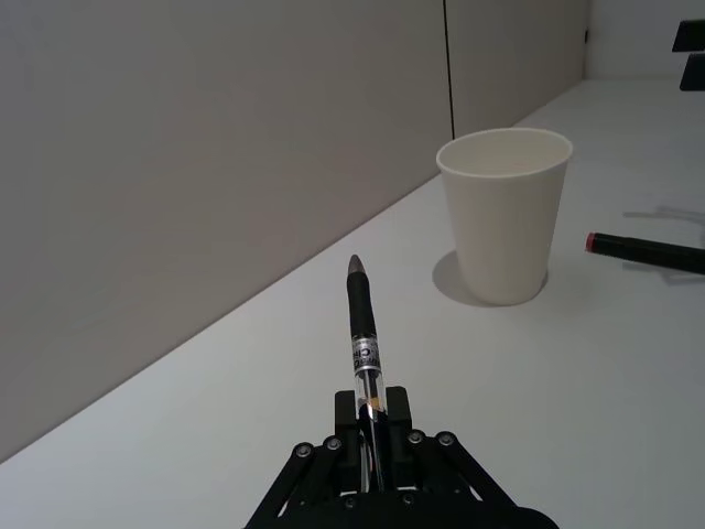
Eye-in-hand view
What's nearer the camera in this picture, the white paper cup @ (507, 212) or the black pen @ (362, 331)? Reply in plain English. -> The black pen sits closer.
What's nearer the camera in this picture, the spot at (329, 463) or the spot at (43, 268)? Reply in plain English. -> The spot at (329, 463) sits closer.
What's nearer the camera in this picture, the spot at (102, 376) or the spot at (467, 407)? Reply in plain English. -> The spot at (467, 407) sits closer.
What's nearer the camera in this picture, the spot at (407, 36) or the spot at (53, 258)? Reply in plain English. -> The spot at (53, 258) sits closer.
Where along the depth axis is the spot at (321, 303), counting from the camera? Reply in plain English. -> Maybe 35.3 cm.
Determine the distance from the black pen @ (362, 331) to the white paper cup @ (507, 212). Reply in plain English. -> Looks like 14.2 cm.
